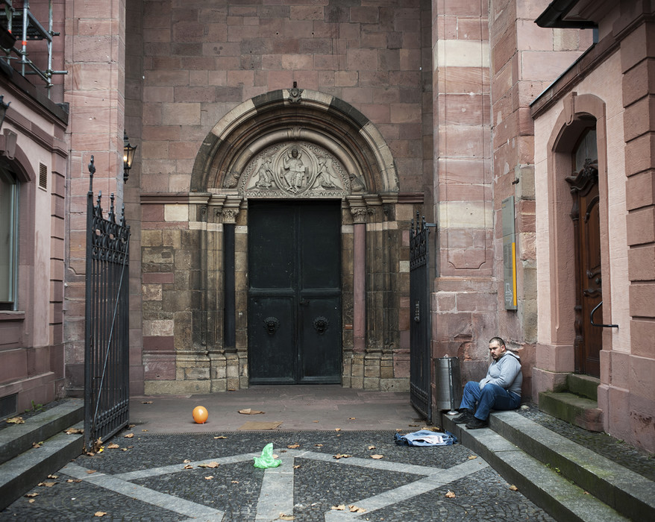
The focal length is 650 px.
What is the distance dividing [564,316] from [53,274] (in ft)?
19.5

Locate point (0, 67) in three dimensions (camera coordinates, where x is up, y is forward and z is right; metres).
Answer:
(1.87, 6.29, -3.16)

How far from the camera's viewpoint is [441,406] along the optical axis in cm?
759

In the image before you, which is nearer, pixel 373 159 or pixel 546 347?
pixel 546 347

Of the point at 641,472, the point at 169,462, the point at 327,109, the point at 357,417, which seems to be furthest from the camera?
the point at 327,109

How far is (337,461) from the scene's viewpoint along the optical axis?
239 inches

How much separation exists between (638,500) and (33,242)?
6.49m

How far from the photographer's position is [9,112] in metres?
6.77

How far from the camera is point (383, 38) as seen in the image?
1116cm

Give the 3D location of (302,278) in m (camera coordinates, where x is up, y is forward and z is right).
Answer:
(-0.31, 11.45, -0.44)

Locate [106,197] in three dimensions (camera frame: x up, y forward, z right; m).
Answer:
(0.82, 8.34, -2.84)

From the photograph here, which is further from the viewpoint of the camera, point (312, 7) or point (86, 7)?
point (312, 7)

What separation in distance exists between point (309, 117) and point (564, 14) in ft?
18.9

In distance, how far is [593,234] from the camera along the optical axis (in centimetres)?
653

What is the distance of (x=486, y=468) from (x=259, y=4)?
8618 millimetres

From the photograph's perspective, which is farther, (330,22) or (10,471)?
(330,22)

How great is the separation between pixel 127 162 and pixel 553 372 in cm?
661

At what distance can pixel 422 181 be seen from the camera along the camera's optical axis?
1095 centimetres

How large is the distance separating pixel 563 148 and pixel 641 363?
9.08 feet

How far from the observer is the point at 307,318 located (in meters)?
11.4

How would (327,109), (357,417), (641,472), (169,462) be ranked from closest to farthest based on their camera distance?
(641,472), (169,462), (357,417), (327,109)

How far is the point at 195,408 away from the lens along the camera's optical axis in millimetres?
8586

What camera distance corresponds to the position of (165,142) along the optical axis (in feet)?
35.7
